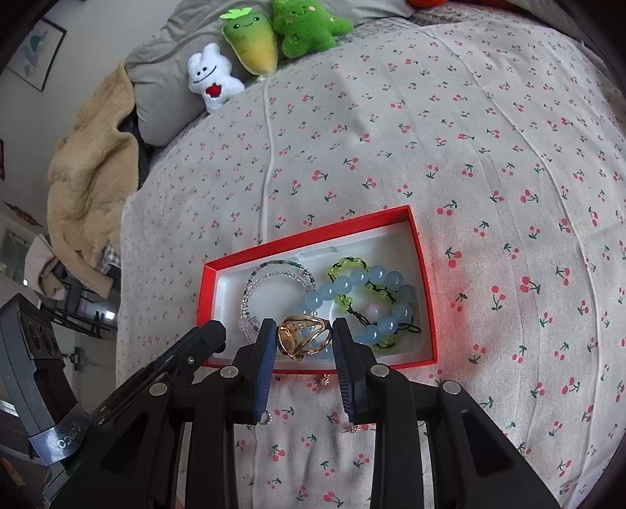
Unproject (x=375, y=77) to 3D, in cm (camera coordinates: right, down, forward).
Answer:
(9.1, -24.5, 23.6)

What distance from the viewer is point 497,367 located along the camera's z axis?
0.357 feet

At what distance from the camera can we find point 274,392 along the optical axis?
19.0cm

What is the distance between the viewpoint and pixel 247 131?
33.3 cm

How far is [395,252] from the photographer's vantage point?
0.144 m

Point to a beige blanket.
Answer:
(90, 176)

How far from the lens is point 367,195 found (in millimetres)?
207

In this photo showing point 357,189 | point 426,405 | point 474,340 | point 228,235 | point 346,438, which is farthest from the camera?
point 228,235

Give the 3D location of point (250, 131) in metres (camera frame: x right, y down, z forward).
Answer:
(-0.087, -0.208, 0.330)

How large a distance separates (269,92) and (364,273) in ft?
1.149

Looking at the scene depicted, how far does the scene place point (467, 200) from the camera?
0.159 metres

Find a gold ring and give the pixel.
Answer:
(303, 339)

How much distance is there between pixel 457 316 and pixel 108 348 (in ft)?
7.863

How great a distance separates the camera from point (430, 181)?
180 mm

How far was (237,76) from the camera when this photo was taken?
1.460 feet

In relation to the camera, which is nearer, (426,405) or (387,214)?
(426,405)

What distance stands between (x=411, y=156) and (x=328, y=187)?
0.088 meters

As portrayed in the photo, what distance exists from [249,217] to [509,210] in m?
0.271

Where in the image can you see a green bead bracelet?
[348, 261]

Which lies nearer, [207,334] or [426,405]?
[426,405]
